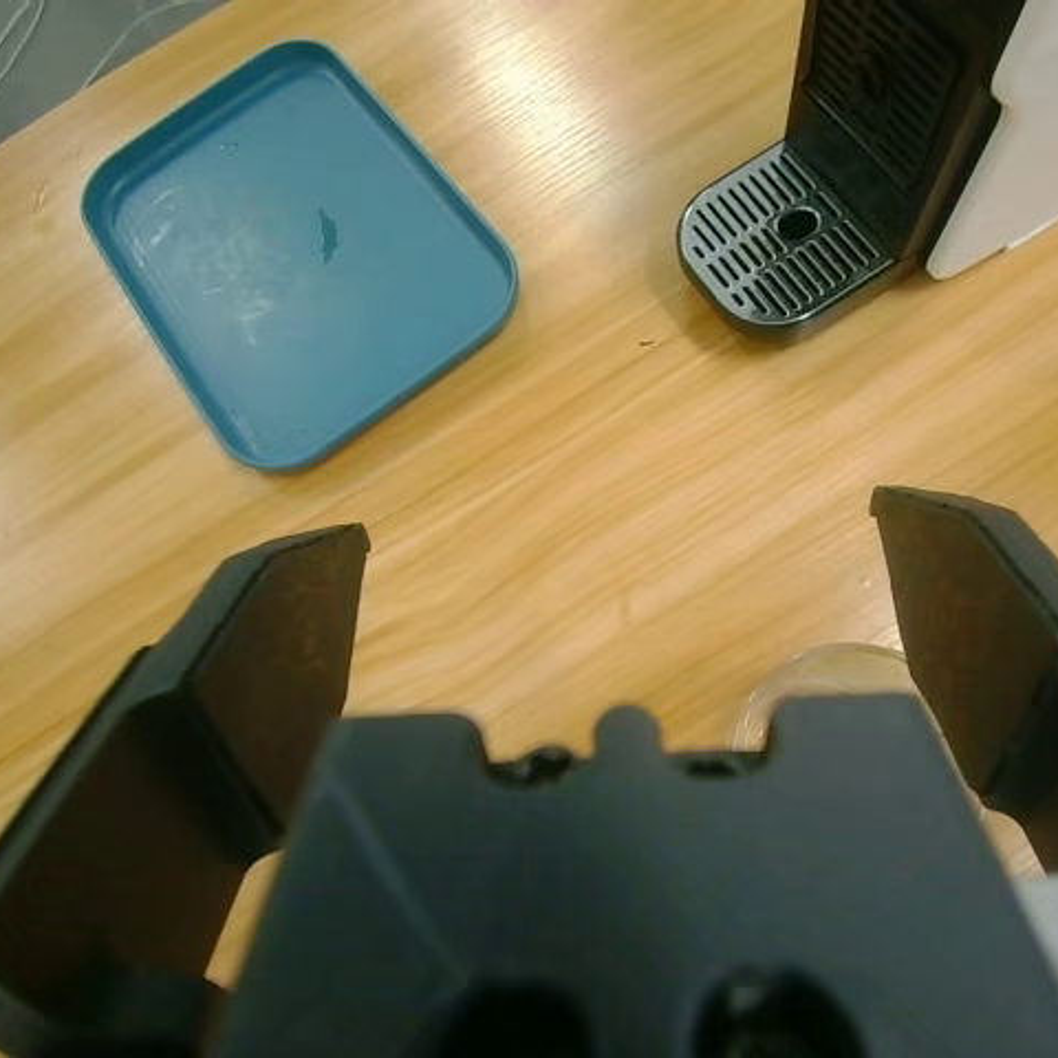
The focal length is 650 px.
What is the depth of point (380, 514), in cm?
31.4
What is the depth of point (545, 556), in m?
0.30
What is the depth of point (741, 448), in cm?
30.5
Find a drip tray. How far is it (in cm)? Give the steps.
Location: (772, 247)
Edges: (719, 305), (835, 193)
Size in pixels = √((835 − 719)² + (305 − 193)²) = 161 px
Real size ≈ 7.6 cm
Distance = focal length × real size ÷ size in pixels = 650 × 7.6 ÷ 161 = 30.7 cm
